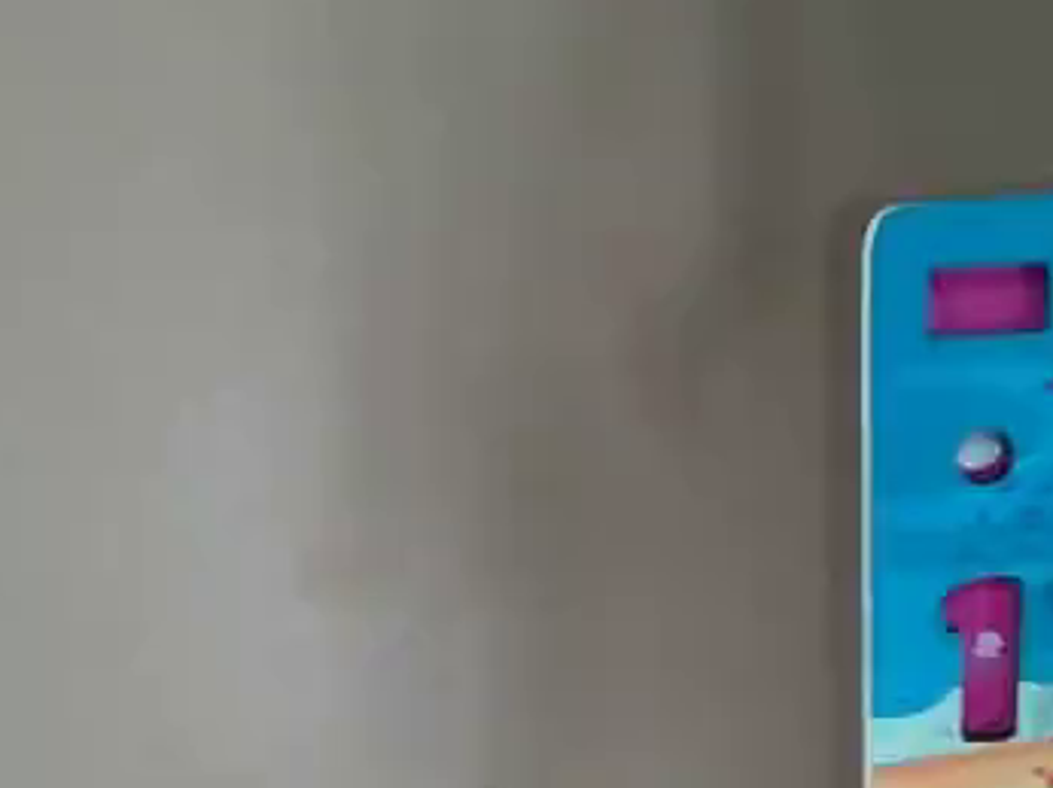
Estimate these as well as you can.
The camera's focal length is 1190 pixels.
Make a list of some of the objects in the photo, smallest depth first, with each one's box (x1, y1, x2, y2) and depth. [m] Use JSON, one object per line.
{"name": "pink block", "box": [928, 265, 1050, 335], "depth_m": 0.241}
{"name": "pink number one", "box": [943, 578, 1023, 742], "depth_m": 0.254}

